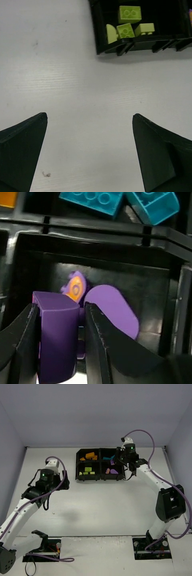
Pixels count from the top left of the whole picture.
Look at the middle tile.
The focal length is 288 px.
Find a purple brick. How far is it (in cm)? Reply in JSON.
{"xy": [57, 347], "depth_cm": 12.1}
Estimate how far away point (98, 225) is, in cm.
24.8
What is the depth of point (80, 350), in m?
0.129
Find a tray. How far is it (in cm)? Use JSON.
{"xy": [49, 226], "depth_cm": 26.0}
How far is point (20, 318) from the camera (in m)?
0.119
